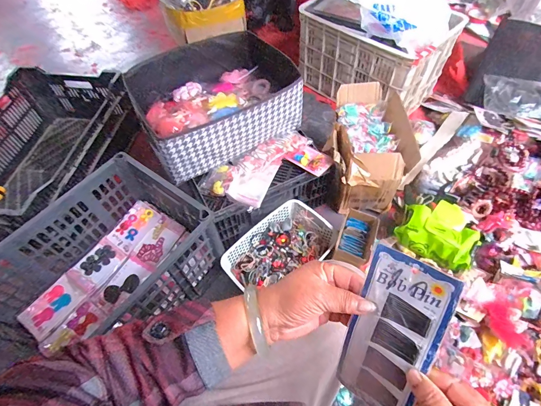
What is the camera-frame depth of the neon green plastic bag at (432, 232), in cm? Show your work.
Edges: (395, 227), (470, 265)
Physical size across the view ≈ 23.6 cm
Apparent size = √((470 − 395)² + (265 − 227)²) = 84 px
Focal length ≈ 310 px
Distance from the camera = focal length × physical size ÷ apparent size = 310 × 23.6 ÷ 84 = 87.1 cm
